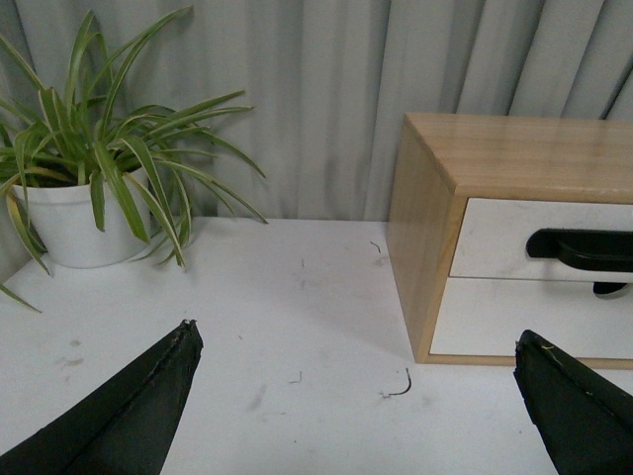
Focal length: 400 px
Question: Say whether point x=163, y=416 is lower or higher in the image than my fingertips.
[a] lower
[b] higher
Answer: [a] lower

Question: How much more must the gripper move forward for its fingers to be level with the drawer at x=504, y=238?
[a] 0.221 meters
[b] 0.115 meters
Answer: [a] 0.221 meters

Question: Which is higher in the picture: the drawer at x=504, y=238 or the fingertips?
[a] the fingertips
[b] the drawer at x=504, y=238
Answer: [b] the drawer at x=504, y=238

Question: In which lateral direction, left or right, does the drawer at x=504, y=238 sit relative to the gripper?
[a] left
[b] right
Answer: [b] right

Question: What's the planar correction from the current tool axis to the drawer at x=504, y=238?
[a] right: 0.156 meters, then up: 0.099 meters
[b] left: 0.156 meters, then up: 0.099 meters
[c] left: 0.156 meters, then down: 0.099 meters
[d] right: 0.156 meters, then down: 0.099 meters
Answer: [d] right: 0.156 meters, then down: 0.099 meters

